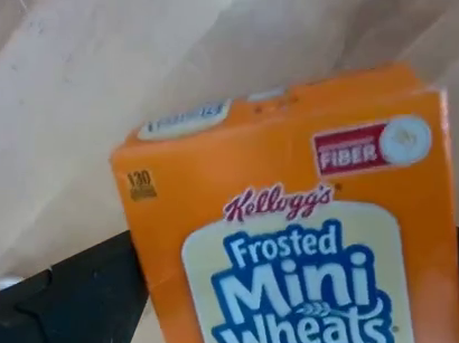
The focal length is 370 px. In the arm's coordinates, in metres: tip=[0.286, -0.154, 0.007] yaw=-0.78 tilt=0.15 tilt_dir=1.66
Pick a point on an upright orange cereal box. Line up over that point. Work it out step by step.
Upright orange cereal box: pixel (290, 237)
Going straight down, the gripper lands at: (300, 239)
Error right in the image ≈ -0.002 m
Error up in the image ≈ 0.012 m
Image right, in the arm's axes = (cos(yaw), sin(yaw)) = (cos(-0.78), sin(-0.78)) = (0.711, -0.703)
Image up, in the arm's axes = (-sin(yaw), cos(yaw)) = (0.703, 0.711)
Move = error right × image right + error up × image up = -0.002 × (0.711, -0.703) + 0.012 × (0.703, 0.711) = (0.007, 0.010) m
New position = tip + move = (0.286, -0.154) + (0.007, 0.010) = (0.293, -0.144) m
Length of the move = √(0.007² + 0.010²) = 0.012 m
Lined up to begin with (within 0.02 m)? 0.012 < 0.02, so yes
